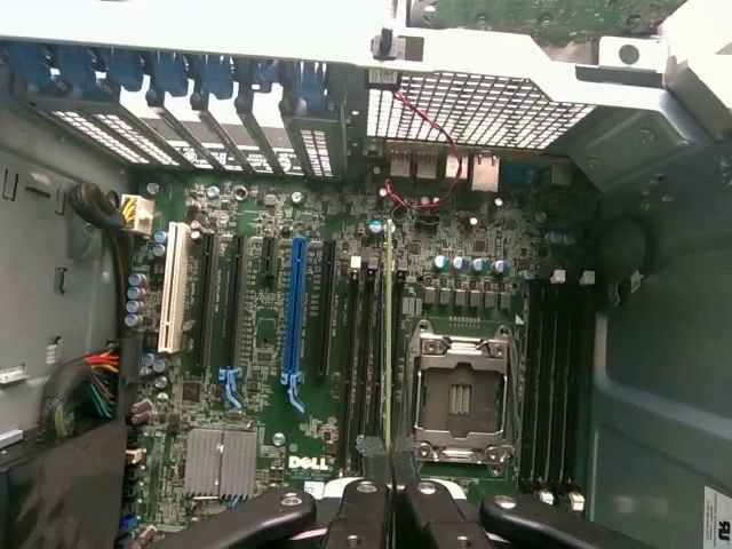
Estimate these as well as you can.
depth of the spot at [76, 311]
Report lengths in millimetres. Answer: 264 millimetres
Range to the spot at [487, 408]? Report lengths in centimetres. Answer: 30.6 centimetres
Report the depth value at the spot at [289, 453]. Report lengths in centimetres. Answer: 30.4 centimetres
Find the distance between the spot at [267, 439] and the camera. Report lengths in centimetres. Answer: 30.4 centimetres
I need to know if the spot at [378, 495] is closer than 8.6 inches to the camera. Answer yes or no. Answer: yes
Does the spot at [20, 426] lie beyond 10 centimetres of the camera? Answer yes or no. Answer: yes
